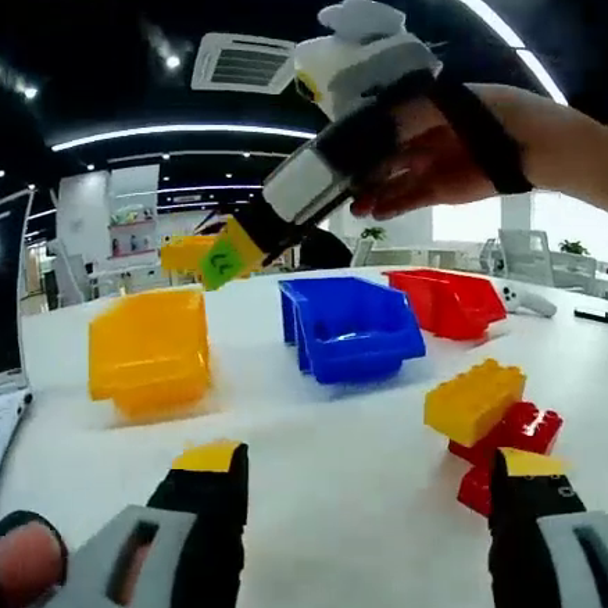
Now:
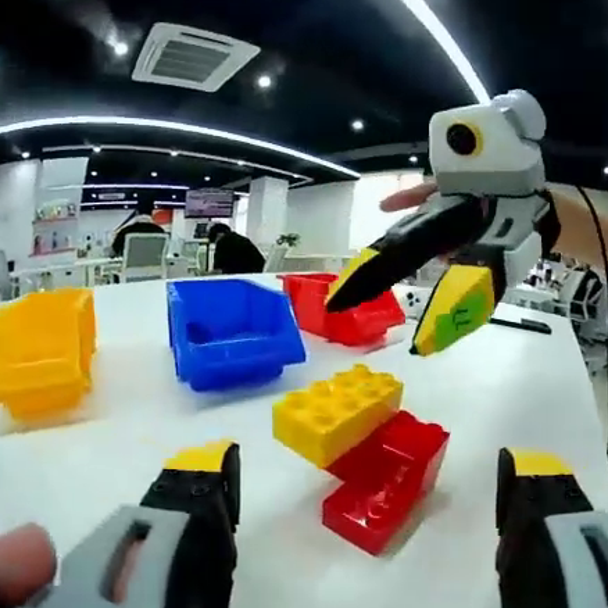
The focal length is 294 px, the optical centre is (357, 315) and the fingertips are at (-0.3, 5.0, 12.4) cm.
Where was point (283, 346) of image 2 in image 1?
[404, 341]
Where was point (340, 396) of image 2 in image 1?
[480, 386]
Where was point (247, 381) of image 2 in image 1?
[372, 374]
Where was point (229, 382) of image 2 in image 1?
[355, 376]
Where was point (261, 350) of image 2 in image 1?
[384, 345]
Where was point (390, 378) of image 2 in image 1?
[516, 371]
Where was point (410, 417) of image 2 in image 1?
[531, 406]
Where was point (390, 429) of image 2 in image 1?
[514, 417]
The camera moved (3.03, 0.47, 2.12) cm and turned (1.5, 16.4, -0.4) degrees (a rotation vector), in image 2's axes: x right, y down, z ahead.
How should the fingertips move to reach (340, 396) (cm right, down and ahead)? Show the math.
Match in image 1: (480, 386)
Lens distortion: too large to triangulate
Depth by eye ~ 13.0 cm
Right of the camera = (x - centre x) * depth / focal length = (340 - 357) * 13.0 / 294 = -0.8 cm
Down from the camera = (y - centre y) * depth / focal length = (396 - 315) * 13.0 / 294 = 3.6 cm
From the fingertips = (right, down, depth) - fingertips = (-0.8, 3.6, 13.0) - (-0.3, 5.0, 12.4) = (-0.5, -1.4, 0.6) cm
Would closing now pinch that exact spot? maybe
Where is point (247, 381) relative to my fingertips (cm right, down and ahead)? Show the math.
Match in image 1: (372, 374)
Lens distortion: too large to triangulate
Depth by eye ~ 24.3 cm
Right of the camera ~ -9.7 cm
Down from the camera ~ 5.8 cm
From the fingertips = (right, down, depth) - fingertips = (-9.7, 5.8, 24.3) - (-0.3, 5.0, 12.4) = (-9.4, 0.8, 11.9) cm
Would closing now pinch that exact spot? no
